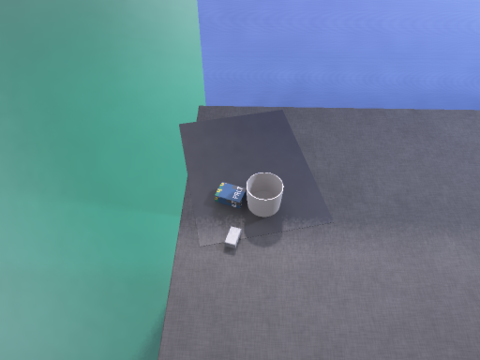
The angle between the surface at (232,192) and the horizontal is 0°.
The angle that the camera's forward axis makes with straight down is 42°.
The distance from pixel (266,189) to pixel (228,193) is 7.9 centimeters.
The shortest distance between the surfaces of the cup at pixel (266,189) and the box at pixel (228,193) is 0.6 centimeters.
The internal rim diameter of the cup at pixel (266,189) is 6.7 centimeters.
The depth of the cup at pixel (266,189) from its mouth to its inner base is 5.1 centimeters.
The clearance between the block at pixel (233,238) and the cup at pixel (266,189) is 4.8 centimeters.
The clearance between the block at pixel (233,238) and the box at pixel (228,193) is 5.2 centimeters.
